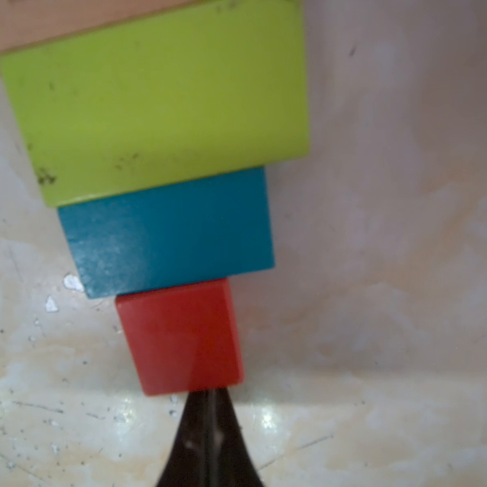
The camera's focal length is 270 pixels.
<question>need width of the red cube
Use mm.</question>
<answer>30mm</answer>
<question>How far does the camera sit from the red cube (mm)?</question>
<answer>73mm</answer>
